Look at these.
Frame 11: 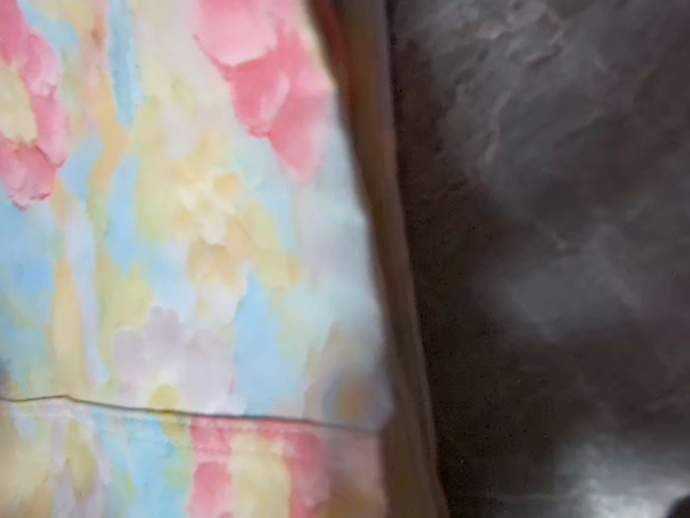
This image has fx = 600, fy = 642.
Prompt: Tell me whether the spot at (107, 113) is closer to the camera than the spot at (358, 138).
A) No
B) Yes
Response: A

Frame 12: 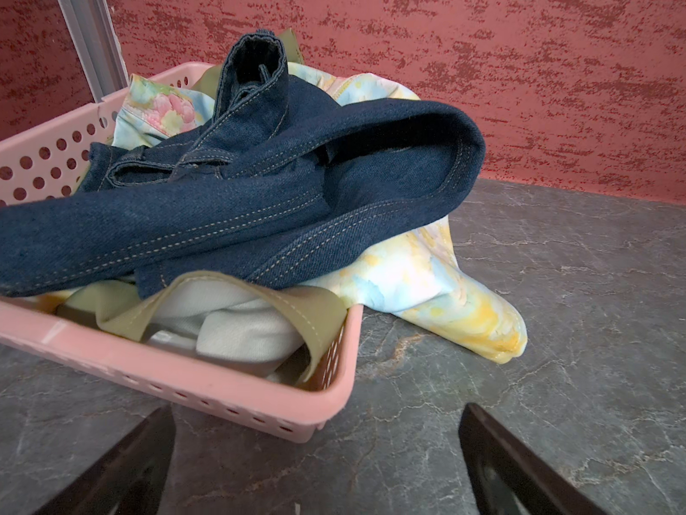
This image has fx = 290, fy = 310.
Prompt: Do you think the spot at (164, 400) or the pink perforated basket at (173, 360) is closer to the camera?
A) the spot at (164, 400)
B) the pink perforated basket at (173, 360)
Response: B

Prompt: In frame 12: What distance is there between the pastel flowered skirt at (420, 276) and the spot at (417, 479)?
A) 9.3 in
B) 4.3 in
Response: B

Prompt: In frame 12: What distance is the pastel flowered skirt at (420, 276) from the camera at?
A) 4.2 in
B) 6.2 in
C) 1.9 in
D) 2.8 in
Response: B

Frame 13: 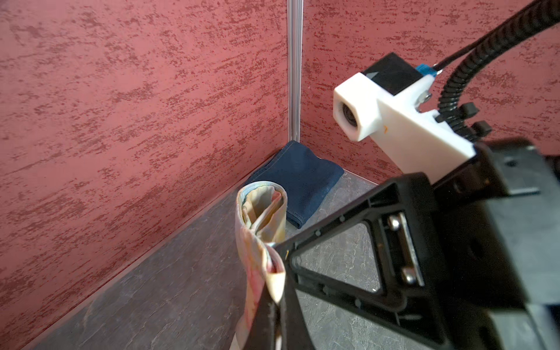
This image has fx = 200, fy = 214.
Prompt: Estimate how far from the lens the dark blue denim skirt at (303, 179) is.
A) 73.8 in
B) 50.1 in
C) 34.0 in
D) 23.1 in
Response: D

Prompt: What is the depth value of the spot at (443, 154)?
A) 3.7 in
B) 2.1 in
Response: A

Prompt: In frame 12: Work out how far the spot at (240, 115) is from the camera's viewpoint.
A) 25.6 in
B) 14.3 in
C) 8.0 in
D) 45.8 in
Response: C

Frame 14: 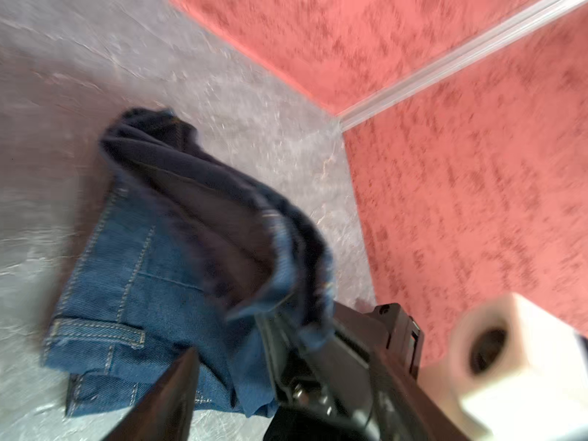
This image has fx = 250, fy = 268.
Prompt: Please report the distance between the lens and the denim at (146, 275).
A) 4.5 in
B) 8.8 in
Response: B

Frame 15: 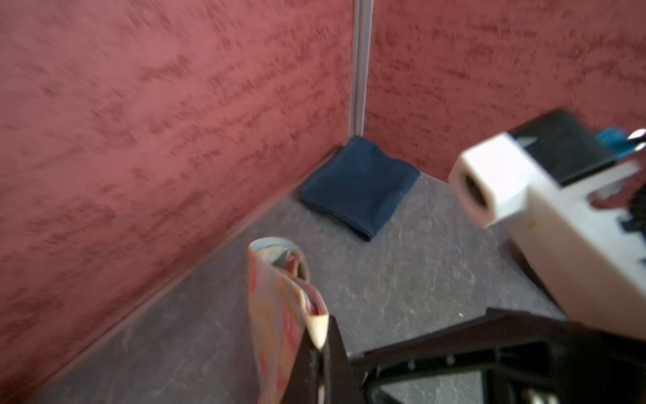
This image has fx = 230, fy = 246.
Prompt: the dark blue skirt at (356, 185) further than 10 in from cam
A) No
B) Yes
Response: B

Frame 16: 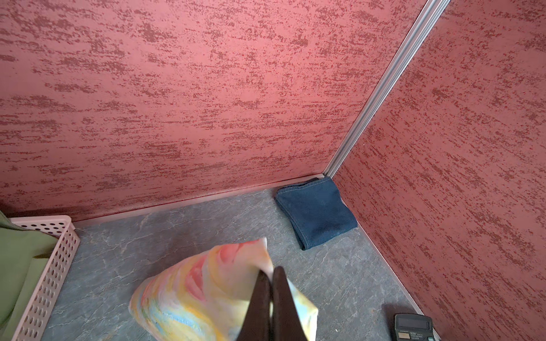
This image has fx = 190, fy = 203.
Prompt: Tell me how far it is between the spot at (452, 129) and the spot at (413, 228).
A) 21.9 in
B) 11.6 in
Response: B

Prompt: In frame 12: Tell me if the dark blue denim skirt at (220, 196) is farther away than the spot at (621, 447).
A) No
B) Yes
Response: A

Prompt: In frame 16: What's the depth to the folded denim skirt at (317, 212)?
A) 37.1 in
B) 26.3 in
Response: B

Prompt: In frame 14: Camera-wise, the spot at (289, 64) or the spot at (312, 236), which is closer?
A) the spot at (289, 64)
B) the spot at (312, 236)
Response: B

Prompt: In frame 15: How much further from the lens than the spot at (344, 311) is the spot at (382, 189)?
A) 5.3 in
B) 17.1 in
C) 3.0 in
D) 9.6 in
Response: A

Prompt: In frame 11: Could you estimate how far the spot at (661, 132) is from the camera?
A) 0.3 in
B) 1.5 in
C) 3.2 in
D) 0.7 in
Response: C

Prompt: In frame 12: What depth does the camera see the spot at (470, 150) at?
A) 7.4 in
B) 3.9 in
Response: A

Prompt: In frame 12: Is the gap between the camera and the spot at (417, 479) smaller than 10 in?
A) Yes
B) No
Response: A

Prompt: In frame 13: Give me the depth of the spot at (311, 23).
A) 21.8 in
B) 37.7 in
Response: A

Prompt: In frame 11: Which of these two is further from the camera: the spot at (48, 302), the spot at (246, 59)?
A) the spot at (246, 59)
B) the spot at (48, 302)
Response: B

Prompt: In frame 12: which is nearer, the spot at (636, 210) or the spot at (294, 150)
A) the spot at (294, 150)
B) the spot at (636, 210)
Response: A

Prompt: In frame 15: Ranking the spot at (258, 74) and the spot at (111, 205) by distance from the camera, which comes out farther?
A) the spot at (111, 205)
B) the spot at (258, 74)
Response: B

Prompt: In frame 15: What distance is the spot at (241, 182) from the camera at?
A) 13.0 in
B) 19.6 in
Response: B

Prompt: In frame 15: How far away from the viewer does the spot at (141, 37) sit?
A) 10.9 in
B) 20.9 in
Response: A

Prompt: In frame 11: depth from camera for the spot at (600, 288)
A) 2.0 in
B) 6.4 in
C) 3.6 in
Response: C

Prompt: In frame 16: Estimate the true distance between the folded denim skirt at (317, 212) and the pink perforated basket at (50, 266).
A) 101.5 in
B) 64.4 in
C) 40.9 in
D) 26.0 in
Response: D

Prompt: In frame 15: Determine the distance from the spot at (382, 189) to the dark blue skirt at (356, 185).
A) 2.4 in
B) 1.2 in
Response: A

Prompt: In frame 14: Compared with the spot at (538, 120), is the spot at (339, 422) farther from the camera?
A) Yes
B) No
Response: B

